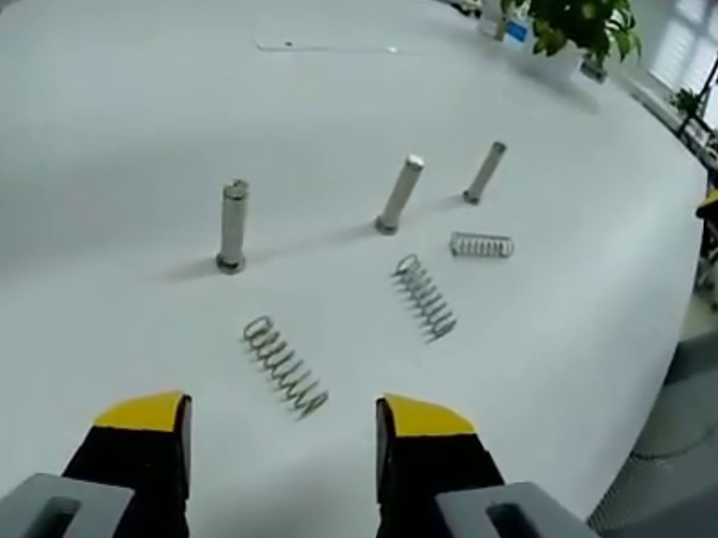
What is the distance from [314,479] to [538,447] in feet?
0.436

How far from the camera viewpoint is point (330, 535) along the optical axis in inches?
5.44

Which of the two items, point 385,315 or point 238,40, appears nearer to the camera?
point 385,315

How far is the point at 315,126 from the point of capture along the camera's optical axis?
328 mm

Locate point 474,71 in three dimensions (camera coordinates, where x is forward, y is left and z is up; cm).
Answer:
(60.6, -22.4, 34.9)

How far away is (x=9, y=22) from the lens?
0.366 meters

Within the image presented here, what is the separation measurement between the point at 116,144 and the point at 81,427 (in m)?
0.219

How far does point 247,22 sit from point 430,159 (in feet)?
1.315

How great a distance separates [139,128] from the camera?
0.263 m

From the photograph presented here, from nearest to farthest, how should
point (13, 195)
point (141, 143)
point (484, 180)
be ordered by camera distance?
point (13, 195), point (141, 143), point (484, 180)

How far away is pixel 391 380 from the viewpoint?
196mm

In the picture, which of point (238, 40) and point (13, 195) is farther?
point (238, 40)

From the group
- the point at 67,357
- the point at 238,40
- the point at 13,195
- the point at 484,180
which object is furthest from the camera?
the point at 238,40

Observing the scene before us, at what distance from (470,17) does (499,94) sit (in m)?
0.862

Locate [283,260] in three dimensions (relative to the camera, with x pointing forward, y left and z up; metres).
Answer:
(0.224, 0.045, 0.005)

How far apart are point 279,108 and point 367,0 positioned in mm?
746

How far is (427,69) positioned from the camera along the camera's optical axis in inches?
20.74

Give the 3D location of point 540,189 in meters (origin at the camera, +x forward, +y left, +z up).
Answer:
(0.378, -0.202, 0.079)

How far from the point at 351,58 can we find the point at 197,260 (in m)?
0.403

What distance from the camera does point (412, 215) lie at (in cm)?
28.4

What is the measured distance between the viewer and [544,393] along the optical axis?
217mm

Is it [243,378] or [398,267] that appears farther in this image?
[398,267]

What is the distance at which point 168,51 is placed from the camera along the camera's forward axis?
369mm
